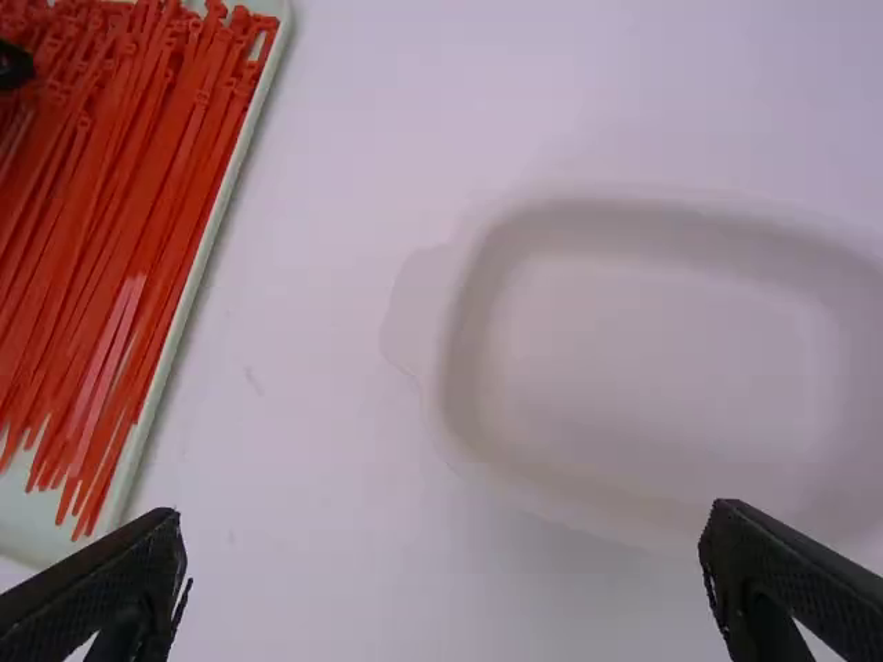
estimated depth of the shallow white dish near <627, 362> ... 0.257 m
sideways alignment to the shallow white dish near <627, 362> ... right by 0.086 m
